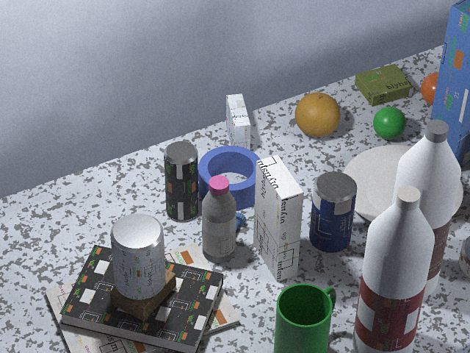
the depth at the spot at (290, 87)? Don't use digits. Two hundred forty-one centimetres
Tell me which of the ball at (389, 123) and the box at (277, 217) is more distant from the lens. The ball
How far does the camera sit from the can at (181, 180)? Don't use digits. One hundred seventy-one centimetres
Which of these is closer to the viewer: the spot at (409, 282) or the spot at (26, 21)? The spot at (409, 282)
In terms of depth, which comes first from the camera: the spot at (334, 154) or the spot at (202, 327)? The spot at (202, 327)
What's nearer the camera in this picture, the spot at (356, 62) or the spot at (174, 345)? The spot at (174, 345)
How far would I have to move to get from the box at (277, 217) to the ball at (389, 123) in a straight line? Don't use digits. Thirty-eight centimetres
